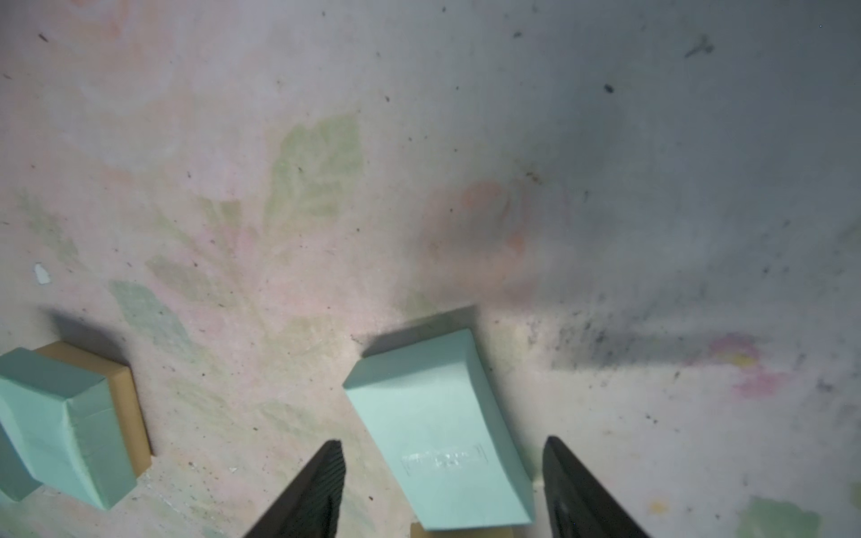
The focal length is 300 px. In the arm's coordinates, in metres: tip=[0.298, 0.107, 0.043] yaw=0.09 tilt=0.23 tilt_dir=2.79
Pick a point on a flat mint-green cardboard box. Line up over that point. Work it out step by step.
Flat mint-green cardboard box: pixel (419, 395)
Where the gripper would land: (445, 412)
Error right in the image ≈ -0.010 m
Error up in the image ≈ 0.006 m
Image right, in the arm's axes = (cos(yaw), sin(yaw)) = (cos(0.09), sin(0.09)) = (0.996, 0.090)
Image up, in the arm's axes = (-sin(yaw), cos(yaw)) = (-0.090, 0.996)
Move = error right * image right + error up * image up = -0.010 * (0.996, 0.090) + 0.006 * (-0.090, 0.996) = (-0.011, 0.005) m
Target = tip + move = (0.298, 0.107) + (-0.011, 0.005) = (0.287, 0.112) m
Distance to move = sqrt((-0.011)^2 + 0.005^2) = 0.012 m
Already lined up (within 0.02 m)? 0.012 < 0.02, so yes
